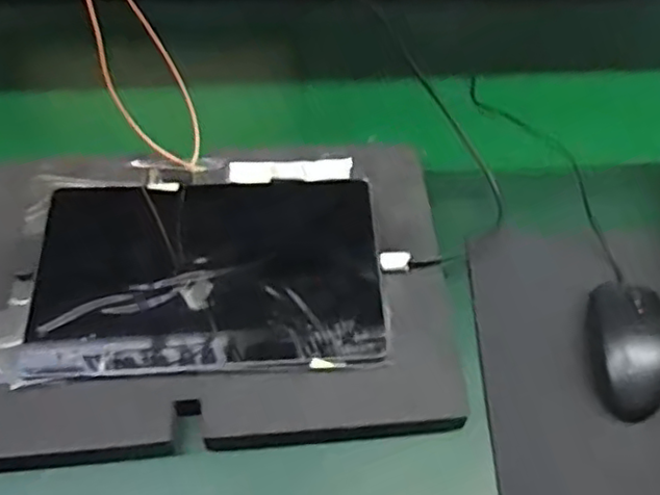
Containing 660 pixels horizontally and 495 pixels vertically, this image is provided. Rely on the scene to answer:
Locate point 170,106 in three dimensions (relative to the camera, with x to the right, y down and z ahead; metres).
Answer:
(-0.153, -0.135, 0.675)

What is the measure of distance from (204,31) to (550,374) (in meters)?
0.57

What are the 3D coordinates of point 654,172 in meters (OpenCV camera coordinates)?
(0.302, -0.070, 0.621)

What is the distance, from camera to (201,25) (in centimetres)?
83.1

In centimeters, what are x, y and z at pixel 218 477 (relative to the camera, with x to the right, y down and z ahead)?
(-7.7, 15.8, 45.9)

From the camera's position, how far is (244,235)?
535 millimetres

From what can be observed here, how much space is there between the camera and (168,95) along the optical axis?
2.205 ft

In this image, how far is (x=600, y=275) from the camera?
54.2cm

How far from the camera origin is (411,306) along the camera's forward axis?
1.669 feet

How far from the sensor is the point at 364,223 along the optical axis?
1.776 feet

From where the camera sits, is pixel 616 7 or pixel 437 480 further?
pixel 616 7

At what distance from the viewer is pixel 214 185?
1.840 feet

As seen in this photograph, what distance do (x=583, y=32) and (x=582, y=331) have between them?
564 mm

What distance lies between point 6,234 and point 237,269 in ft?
0.57

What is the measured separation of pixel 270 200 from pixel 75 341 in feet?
0.60

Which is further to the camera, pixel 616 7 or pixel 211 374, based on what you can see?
pixel 616 7

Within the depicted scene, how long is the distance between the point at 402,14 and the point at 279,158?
14.43 inches

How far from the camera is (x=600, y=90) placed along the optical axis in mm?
713

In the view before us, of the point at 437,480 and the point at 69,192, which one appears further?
the point at 69,192

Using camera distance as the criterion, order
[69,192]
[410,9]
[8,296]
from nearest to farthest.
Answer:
[8,296] → [69,192] → [410,9]

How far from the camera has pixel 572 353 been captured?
20.75 inches

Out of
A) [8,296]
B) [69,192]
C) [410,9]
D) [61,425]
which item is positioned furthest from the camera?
[410,9]

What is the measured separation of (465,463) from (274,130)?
376 millimetres
